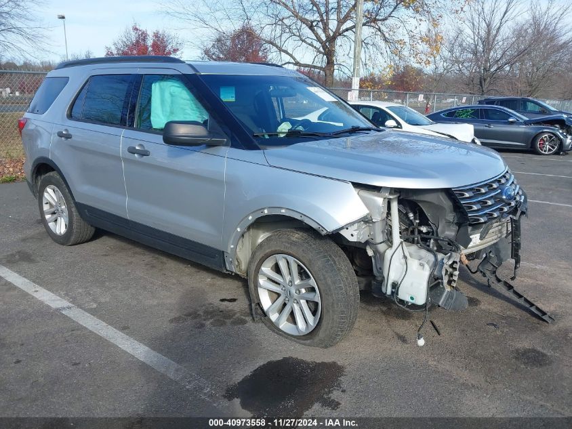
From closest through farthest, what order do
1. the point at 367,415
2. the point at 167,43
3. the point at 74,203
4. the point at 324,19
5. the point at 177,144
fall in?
1. the point at 367,415
2. the point at 177,144
3. the point at 74,203
4. the point at 324,19
5. the point at 167,43

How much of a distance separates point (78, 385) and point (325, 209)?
73.8 inches

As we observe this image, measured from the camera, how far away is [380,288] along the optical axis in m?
3.42

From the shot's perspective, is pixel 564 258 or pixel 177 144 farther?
pixel 564 258

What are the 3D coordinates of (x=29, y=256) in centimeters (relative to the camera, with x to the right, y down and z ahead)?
(-277, 45, 539)

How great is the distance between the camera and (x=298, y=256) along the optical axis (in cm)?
336

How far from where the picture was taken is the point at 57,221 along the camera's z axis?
5662mm

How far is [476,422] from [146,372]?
2012 mm

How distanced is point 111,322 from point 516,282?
3.70 metres

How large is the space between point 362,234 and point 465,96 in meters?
24.0

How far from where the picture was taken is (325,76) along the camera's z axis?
65.6ft

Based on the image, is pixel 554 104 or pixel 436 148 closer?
pixel 436 148

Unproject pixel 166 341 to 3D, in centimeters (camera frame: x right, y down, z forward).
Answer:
(-87, 92, 362)

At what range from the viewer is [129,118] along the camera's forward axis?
4.47 meters

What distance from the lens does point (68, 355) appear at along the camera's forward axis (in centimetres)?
342

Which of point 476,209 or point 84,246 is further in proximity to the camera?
point 84,246

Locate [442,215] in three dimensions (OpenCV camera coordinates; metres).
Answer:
(1.04, 0.01, 3.31)

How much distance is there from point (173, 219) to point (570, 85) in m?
49.2

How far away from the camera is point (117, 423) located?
273cm

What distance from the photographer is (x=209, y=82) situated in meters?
4.00

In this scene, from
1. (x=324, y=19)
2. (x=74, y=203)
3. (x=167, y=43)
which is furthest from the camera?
(x=167, y=43)

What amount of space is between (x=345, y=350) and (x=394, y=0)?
58.9 ft

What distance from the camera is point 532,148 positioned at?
15353mm
